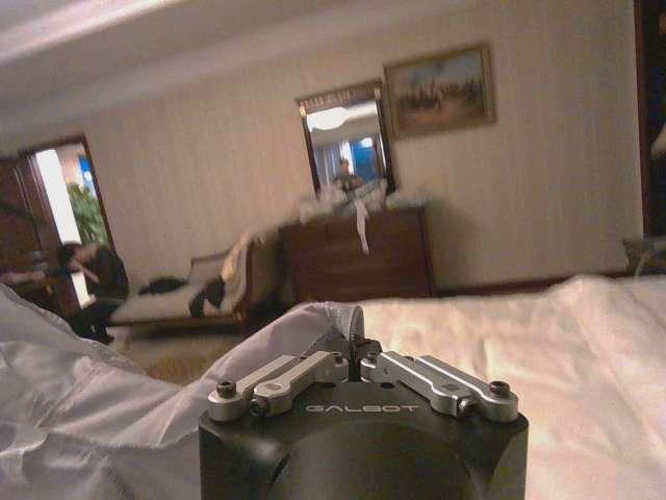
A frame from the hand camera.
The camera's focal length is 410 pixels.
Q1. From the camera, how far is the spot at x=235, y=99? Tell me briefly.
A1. 3.77 m from the camera.

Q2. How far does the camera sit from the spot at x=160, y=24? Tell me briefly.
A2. I'd estimate 3.06 m.

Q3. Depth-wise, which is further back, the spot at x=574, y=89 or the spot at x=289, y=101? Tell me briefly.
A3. It's the spot at x=289, y=101.

